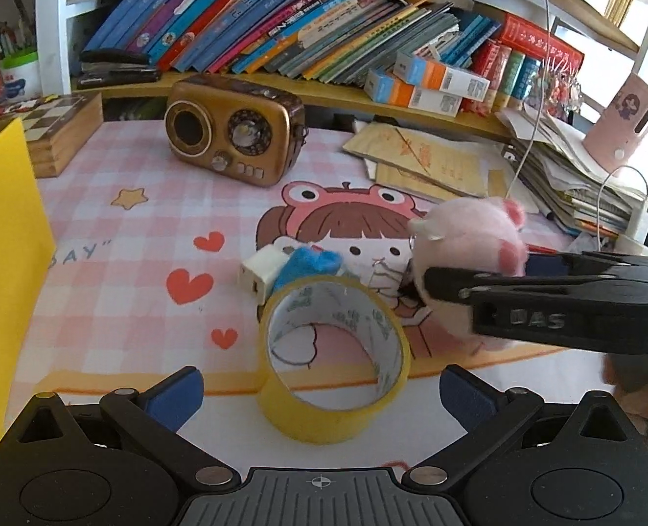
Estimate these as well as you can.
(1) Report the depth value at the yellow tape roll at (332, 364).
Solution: It's about 22.6 cm away.
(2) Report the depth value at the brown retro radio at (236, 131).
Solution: It's about 30.9 cm away.
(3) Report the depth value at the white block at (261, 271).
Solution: It's about 23.5 cm away.
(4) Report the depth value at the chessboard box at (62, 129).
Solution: It's about 30.1 cm away.
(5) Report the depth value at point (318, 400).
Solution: It's about 20.6 cm away.
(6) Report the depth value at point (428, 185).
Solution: It's about 40.8 cm away.
